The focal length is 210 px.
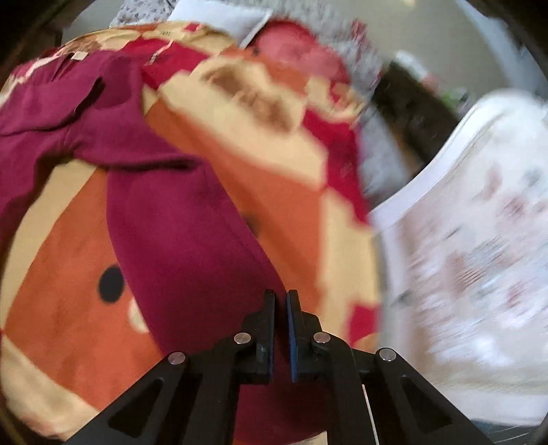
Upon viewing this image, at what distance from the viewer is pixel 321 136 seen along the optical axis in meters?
0.365

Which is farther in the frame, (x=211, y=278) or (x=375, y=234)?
(x=375, y=234)

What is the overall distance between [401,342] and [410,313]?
0.161 ft

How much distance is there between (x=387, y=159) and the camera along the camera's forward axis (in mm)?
562

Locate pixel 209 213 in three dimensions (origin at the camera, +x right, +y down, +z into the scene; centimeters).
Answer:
(-4.8, -2.2, 14.9)

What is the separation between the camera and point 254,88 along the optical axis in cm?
32.4

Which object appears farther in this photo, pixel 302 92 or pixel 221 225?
pixel 302 92

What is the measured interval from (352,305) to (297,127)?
0.306 m

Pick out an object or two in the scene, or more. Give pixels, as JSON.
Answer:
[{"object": "white patterned cloth", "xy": [480, 240]}]

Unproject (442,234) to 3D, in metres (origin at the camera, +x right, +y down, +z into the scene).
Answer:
(0.247, -0.012, 0.240)

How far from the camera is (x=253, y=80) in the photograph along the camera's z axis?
1.071 feet

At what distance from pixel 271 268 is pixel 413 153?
85.6 cm

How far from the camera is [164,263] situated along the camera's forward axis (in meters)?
0.131

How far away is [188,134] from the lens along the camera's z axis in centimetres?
19.8

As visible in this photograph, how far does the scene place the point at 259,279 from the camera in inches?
5.45

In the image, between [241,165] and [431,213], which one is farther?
[431,213]

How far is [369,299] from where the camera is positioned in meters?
0.263

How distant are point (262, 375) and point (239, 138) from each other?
24.5 centimetres
